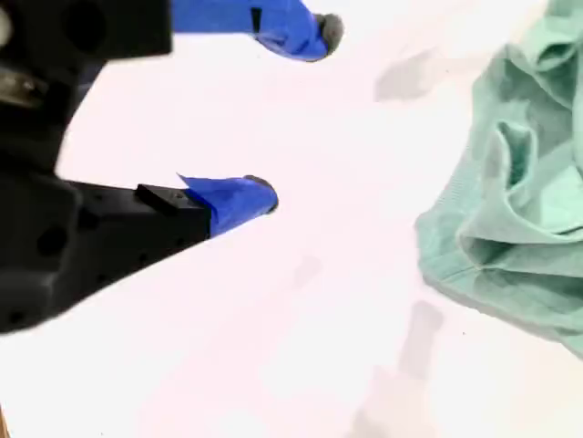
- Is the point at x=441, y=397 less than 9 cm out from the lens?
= No
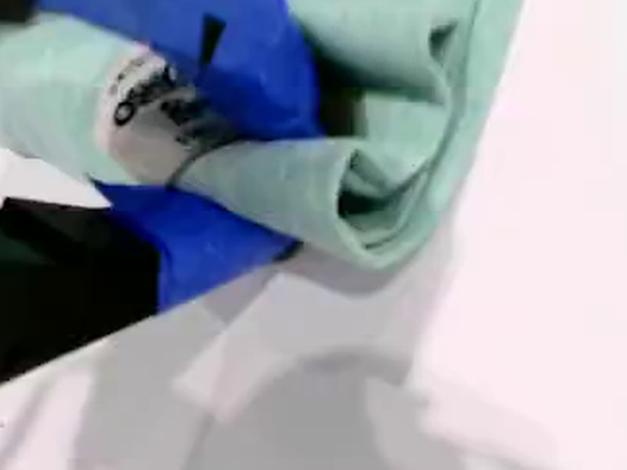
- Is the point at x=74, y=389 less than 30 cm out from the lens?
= Yes
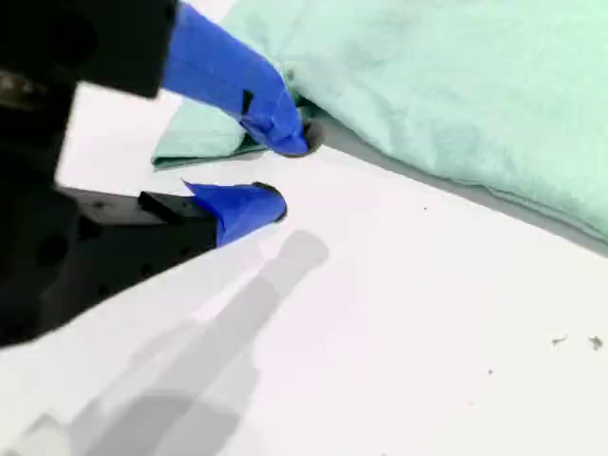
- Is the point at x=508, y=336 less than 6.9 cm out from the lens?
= No
